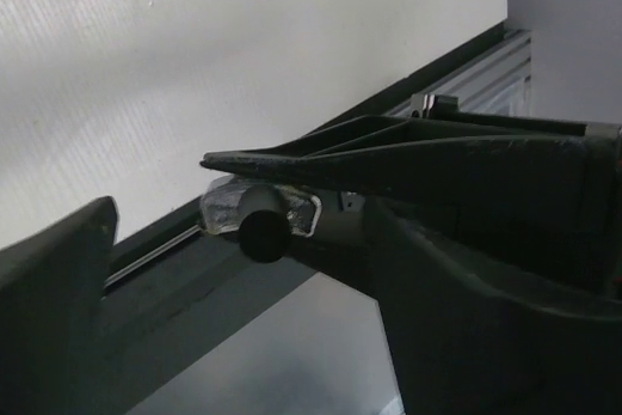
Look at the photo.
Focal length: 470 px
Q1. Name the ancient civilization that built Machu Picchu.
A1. Machu Picchu was built by the Inca civilization.

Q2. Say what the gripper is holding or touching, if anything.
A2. The dark fingers appear to be at a dark round knob with a shiny silvery piece behind it, though it's unclear whether they are gripping it.

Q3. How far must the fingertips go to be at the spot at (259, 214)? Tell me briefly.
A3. Roughly 1.1 cm.

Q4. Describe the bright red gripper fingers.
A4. The fingers are dark, not bright red.

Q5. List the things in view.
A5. In view are dark gripper fingers, a dark round knob-like part, a shiny silvery piece, a dark diagonal bar, and pale flat surfaces.

